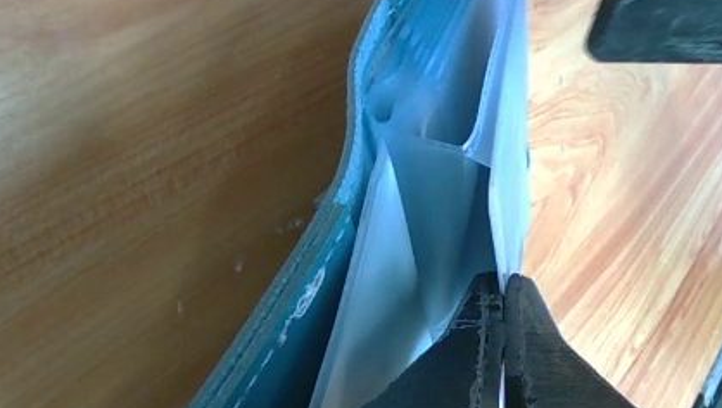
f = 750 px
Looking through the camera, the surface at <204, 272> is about 14.9 centimeters away.
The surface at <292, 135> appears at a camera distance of 16.3 centimeters.
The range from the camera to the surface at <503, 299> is 12.6 centimeters.
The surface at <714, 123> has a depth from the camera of 36.5 centimeters.
